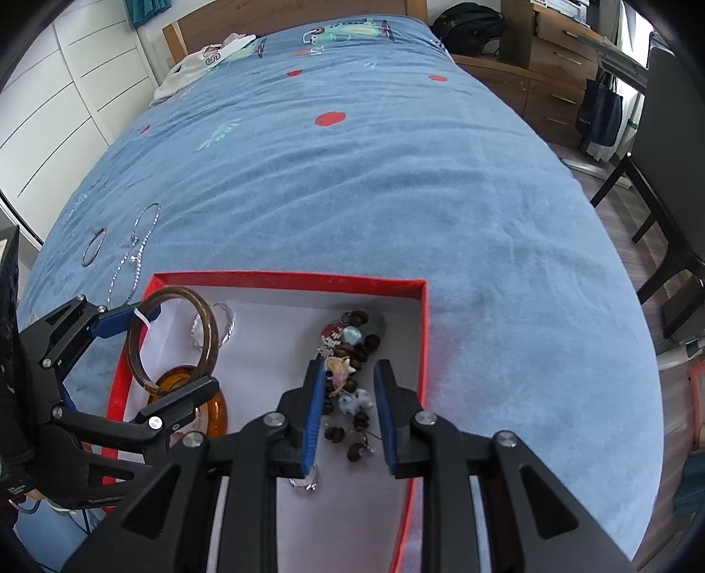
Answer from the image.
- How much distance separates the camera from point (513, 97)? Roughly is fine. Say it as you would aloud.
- thirty-six inches
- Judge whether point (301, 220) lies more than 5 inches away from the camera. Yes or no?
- yes
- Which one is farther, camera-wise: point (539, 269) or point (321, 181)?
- point (321, 181)
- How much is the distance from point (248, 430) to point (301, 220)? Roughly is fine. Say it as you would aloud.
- seven inches
